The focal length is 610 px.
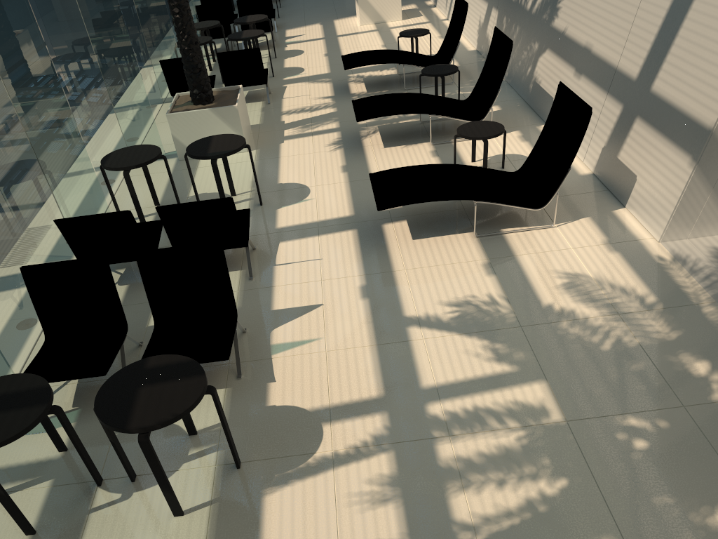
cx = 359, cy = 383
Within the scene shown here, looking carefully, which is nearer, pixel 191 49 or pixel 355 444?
pixel 355 444

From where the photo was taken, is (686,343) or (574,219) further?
(574,219)

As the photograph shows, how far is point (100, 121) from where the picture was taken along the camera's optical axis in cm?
794

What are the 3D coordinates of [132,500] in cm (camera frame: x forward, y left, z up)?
(410, 152, -78)

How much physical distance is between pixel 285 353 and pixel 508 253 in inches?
98.0

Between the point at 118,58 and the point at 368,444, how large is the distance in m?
6.89

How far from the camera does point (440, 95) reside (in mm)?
9914

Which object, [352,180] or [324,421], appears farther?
[352,180]

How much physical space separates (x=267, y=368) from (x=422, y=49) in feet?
32.4

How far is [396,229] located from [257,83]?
216 inches

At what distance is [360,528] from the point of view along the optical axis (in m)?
3.75

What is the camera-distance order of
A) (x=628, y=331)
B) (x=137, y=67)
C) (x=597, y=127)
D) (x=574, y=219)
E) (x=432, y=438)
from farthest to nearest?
(x=137, y=67)
(x=597, y=127)
(x=574, y=219)
(x=628, y=331)
(x=432, y=438)

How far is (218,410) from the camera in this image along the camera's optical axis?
385 centimetres

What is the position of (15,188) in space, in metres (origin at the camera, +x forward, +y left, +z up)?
(5.62, 3.16, 1.79)

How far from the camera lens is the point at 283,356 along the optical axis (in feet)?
16.8

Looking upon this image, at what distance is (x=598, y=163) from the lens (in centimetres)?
705

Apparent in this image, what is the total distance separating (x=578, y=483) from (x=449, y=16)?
13.4 metres

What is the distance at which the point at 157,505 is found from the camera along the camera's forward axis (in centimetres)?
405

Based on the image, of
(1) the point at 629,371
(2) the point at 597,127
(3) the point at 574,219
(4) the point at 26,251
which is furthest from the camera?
(2) the point at 597,127

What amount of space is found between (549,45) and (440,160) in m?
2.48

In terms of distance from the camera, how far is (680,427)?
4109 mm

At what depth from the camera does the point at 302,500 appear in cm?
396

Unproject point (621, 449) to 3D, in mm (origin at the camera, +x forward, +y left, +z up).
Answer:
(4018, -1726, -434)
